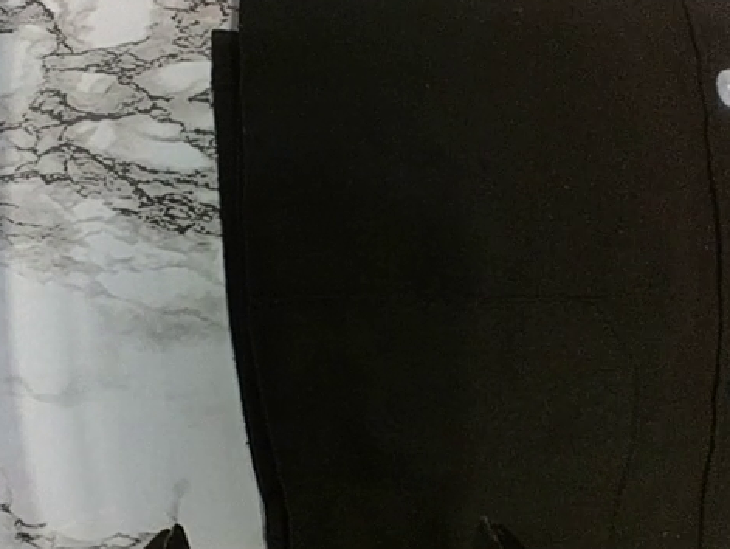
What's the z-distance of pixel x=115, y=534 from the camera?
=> 12.0 cm
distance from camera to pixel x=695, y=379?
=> 12.2 cm
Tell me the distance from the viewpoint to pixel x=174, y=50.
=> 12.9 cm
